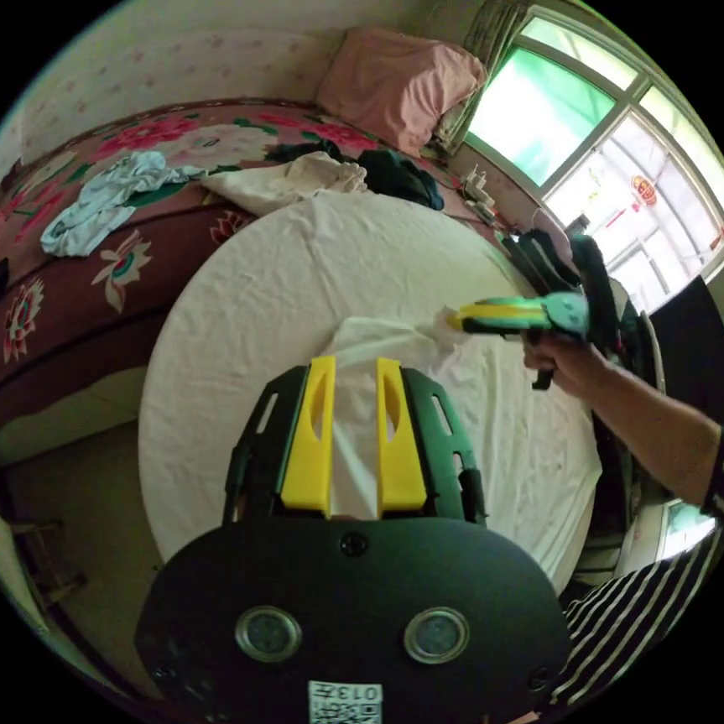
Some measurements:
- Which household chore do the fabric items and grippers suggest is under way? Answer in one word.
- Folding
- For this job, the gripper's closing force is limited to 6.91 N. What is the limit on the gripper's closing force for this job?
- The gripper's closing force is limited to 6.91 N.
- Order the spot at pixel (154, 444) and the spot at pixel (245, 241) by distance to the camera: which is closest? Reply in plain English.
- Closer: the spot at pixel (154, 444)
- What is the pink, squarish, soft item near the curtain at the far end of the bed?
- A pillow
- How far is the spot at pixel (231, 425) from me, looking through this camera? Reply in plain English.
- Estimated at 21.3 centimetres.
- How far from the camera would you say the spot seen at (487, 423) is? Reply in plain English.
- 35.3 centimetres from the camera.
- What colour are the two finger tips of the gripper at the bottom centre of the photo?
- Yellow
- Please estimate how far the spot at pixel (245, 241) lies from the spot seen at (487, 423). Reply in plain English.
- I'd say 48.6 centimetres.
